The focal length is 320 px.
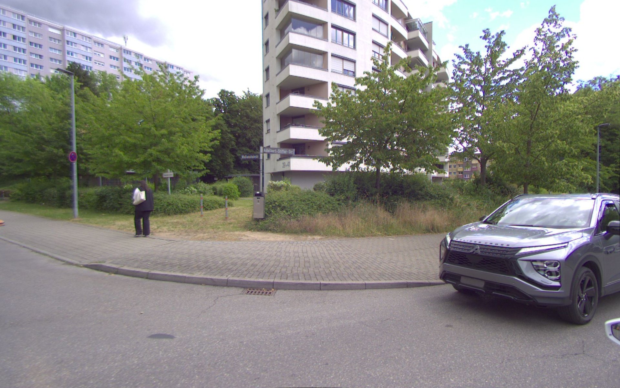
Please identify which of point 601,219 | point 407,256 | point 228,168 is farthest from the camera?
point 228,168

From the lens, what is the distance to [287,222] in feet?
33.7

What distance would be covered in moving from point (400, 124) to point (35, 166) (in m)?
26.3

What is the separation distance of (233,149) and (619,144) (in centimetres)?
5310

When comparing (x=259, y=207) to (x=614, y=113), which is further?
(x=614, y=113)

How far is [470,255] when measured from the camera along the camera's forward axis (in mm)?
4889

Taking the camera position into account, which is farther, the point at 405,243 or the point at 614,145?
the point at 614,145

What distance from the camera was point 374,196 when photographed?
518 inches

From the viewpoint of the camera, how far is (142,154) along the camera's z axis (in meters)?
14.5

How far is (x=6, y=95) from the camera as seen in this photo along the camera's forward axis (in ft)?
107

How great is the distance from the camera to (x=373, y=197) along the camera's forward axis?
43.5 ft

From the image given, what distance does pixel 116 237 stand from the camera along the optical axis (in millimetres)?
9170

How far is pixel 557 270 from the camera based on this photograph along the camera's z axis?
13.4 feet

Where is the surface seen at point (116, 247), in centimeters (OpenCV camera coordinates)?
(-491, 123, 797)

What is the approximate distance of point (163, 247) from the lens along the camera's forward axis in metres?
7.71

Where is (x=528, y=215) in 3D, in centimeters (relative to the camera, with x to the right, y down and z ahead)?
(442, 37, 650)

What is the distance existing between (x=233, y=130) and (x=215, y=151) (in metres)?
8.16

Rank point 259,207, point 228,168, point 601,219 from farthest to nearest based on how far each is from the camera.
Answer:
1. point 228,168
2. point 259,207
3. point 601,219

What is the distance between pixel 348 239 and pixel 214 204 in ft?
29.9

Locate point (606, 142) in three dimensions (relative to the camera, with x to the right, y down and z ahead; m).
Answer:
(26.51, -4.62, 28.60)

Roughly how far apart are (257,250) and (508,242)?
16.2 ft

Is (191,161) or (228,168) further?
(228,168)

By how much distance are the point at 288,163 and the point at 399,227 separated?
62.2 feet
